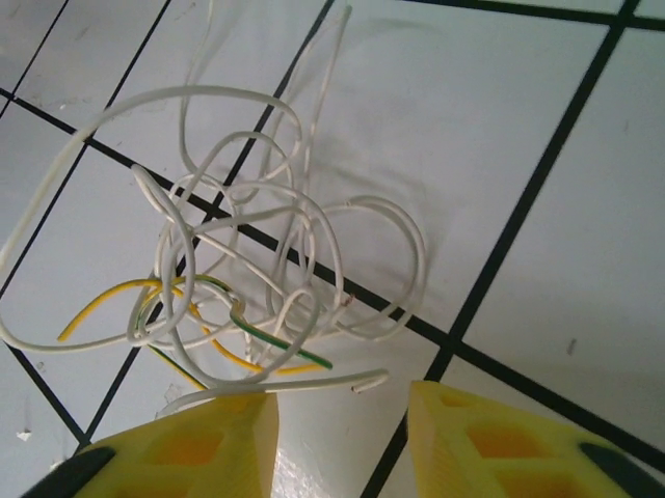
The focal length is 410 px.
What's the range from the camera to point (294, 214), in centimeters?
The distance from the camera to point (294, 214) is 14.1 cm.

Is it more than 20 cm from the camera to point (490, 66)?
no

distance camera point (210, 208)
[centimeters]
In camera coordinates, point (210, 208) has a depth of 15.8 cm.

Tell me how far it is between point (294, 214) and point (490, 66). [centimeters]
From point (294, 214) to point (490, 66) it is 7.7 cm.

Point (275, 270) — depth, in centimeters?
In camera coordinates, point (275, 270) has a depth of 13.8 cm.

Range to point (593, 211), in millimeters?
Relative to the camera, point (593, 211) sits at a depth of 102 mm.

